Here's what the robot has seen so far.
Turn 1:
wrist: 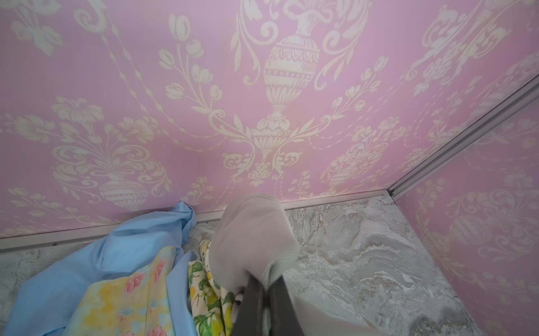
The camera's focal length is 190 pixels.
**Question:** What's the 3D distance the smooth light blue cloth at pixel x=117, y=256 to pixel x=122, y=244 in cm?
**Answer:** 2.1 cm

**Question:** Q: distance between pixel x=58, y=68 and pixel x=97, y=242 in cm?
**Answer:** 33.2 cm

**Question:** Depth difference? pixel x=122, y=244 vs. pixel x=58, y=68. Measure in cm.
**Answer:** 16.8 cm

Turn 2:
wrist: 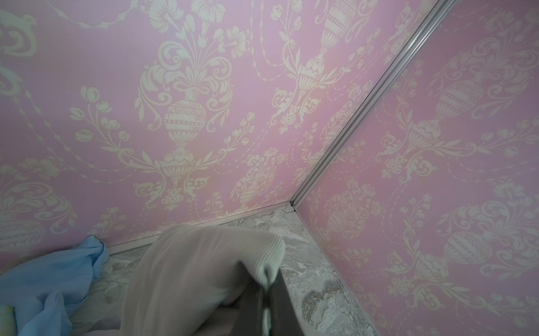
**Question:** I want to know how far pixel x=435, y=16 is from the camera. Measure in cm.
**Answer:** 54.1 cm

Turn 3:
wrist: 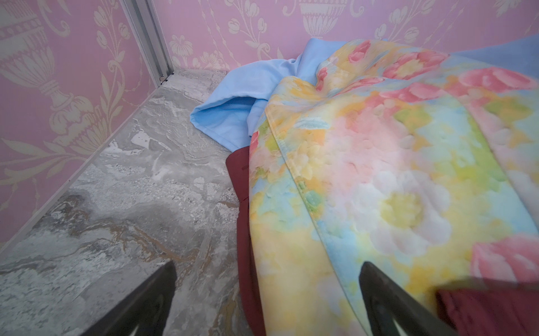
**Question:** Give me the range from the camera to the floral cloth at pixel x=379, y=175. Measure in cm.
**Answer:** 11.8 cm

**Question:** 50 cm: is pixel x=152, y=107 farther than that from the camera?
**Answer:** no

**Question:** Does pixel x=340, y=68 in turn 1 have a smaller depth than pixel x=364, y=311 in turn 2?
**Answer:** yes

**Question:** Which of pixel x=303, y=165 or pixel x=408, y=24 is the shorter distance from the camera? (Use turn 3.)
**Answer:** pixel x=303, y=165

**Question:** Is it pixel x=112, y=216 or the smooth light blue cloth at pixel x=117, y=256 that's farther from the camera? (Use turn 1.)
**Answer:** pixel x=112, y=216

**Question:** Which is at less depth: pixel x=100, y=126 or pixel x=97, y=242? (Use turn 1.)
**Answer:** pixel x=100, y=126

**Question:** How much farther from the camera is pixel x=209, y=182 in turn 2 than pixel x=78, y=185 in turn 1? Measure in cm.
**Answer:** 22.0 cm

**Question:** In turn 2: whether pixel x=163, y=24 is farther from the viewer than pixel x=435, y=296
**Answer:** no

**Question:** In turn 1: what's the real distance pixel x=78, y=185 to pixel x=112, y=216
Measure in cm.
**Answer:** 12.3 cm

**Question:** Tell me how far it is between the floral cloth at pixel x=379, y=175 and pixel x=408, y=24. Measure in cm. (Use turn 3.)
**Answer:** 35.9 cm

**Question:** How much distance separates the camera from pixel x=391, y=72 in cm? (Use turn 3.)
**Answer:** 17.6 cm

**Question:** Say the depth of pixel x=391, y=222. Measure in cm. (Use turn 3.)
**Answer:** 11.2 cm

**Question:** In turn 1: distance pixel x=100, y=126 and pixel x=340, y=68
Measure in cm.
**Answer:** 36.4 cm

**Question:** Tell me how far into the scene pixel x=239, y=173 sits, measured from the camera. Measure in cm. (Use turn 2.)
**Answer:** 60.6 cm

